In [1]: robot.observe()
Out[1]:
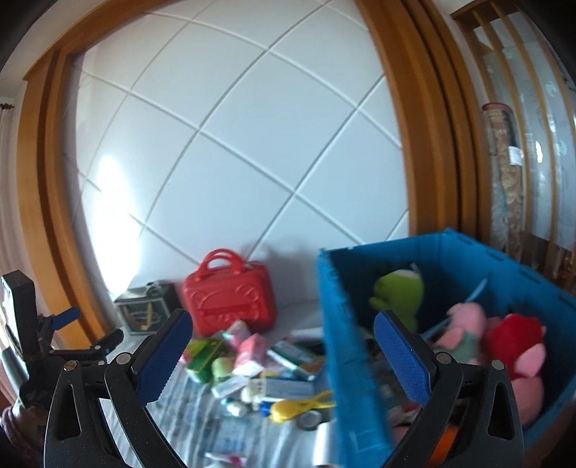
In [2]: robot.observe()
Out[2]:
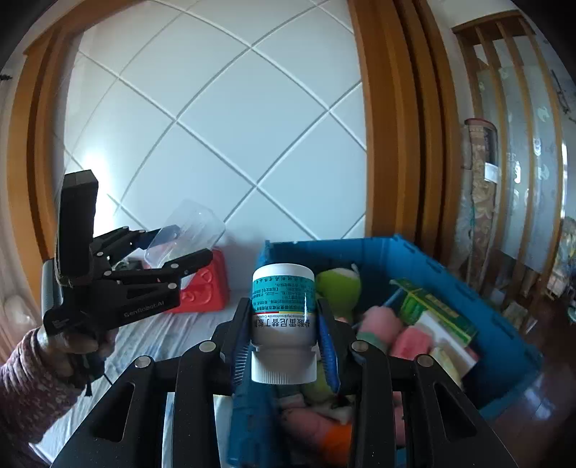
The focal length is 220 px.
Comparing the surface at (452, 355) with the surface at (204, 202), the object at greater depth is the surface at (204, 202).
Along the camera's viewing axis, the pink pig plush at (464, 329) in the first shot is 24.2 centimetres out.
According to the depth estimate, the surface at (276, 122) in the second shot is 74.2 centimetres from the camera.
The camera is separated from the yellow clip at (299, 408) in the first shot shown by 38.4 centimetres.
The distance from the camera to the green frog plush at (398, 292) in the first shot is 46.5 centimetres.
